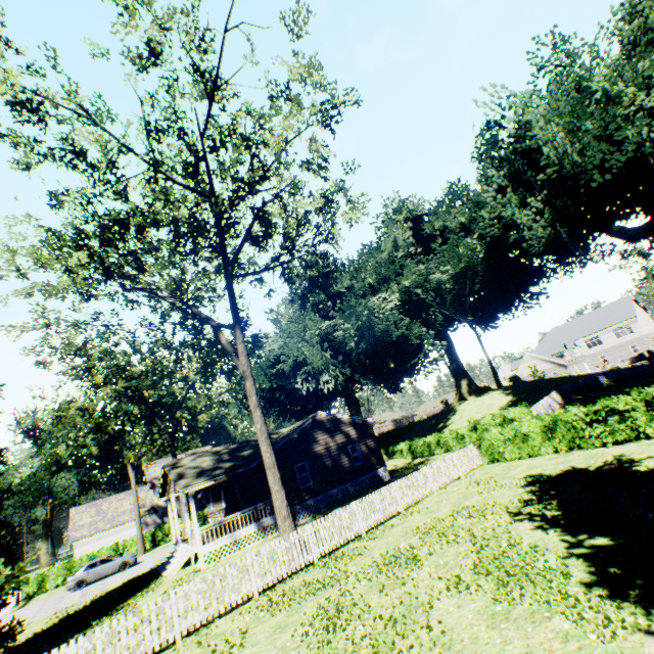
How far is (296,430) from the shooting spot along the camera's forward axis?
80.0ft

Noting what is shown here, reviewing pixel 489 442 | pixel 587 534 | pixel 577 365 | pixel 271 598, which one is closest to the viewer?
pixel 587 534

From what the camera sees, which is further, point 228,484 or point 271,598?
point 228,484

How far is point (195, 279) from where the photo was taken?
20.5 metres

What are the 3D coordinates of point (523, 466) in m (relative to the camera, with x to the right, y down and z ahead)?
(9.94, 7.04, 16.52)

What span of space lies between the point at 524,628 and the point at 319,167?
1810 cm

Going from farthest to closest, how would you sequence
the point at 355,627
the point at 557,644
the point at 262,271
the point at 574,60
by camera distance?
1. the point at 574,60
2. the point at 262,271
3. the point at 355,627
4. the point at 557,644

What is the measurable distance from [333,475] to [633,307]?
6847cm

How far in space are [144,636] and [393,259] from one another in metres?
37.4

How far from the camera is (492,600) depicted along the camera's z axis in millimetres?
6707

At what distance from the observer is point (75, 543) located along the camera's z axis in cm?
4391

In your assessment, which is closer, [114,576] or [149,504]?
[114,576]

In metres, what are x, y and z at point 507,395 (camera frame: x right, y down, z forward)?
(21.49, 8.22, 38.97)

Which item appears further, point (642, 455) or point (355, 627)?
point (642, 455)

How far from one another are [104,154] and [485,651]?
19296 mm

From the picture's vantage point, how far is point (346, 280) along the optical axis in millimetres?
37375

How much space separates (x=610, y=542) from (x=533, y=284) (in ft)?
103

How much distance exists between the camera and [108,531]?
46.0m

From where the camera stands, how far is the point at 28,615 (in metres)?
22.8

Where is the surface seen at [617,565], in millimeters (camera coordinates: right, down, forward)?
(5803, 4763, 6527)

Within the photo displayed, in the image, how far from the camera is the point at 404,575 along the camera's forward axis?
926cm

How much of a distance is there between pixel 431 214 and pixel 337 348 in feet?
82.5

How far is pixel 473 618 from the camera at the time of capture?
645 cm
